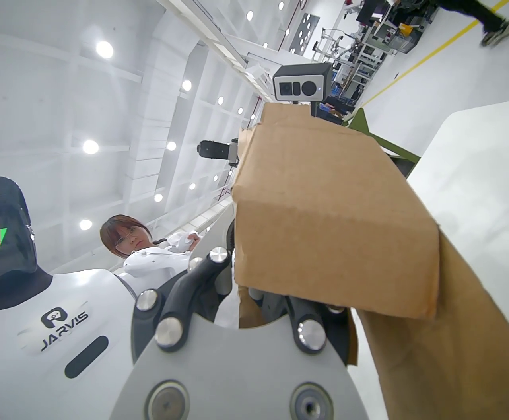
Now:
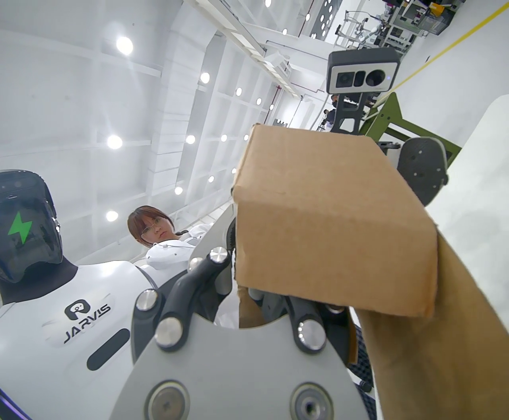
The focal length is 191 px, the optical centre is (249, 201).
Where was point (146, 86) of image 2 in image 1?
[125, 91]
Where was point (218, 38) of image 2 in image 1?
[200, 47]
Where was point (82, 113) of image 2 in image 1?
[57, 117]
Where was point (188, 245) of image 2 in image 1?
[168, 253]
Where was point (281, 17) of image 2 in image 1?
[262, 31]
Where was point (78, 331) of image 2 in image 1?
[55, 338]
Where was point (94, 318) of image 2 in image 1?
[71, 326]
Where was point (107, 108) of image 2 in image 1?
[83, 112]
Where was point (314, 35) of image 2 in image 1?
[293, 50]
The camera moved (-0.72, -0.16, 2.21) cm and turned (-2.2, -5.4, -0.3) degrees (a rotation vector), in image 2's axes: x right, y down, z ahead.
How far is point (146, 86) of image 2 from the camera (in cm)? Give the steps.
Same point in image 1: (125, 91)
Lens distortion: too large to triangulate
Estimated depth ≈ 337.2 cm
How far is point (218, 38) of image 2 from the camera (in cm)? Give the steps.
Same point in image 1: (200, 47)
Lens distortion: too large to triangulate
Estimated depth ≈ 380.5 cm
